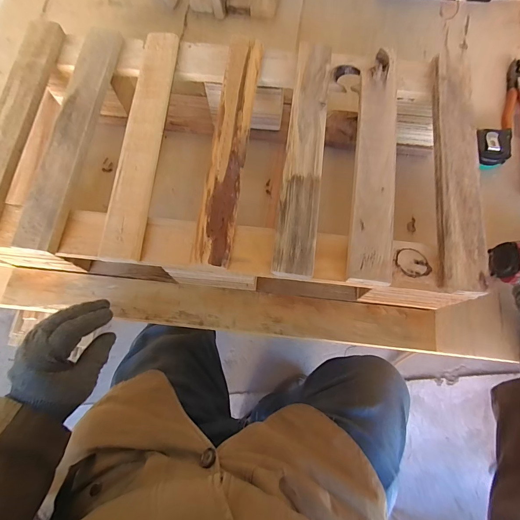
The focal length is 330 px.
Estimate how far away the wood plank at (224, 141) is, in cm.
43.2
